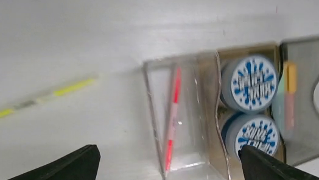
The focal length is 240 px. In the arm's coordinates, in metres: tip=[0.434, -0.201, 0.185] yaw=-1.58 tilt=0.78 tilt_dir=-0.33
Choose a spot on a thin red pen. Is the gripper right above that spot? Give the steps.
Thin red pen: at (173, 114)
Where the gripper would land: (136, 117)
Offset right in the picture ≈ 0.049 m
Offset up in the picture ≈ 0.001 m
Picture right, in the arm's axes = (cos(yaw), sin(yaw)) = (cos(-1.58), sin(-1.58)) = (-0.009, -1.000)
Picture up, in the arm's axes = (-sin(yaw), cos(yaw)) = (1.000, -0.009)
Move = offset right · picture right + offset up · picture up = 0.049 · (-0.009, -1.000) + 0.001 · (1.000, -0.009) = (0.001, -0.049) m
Goal = tip + move = (0.434, -0.201) + (0.001, -0.049) = (0.435, -0.250) m
Length of the move = √(0.001² + (-0.049)²) = 0.049 m
Lined up (within 0.02 m)? 0.049 ≥ 0.02, so no
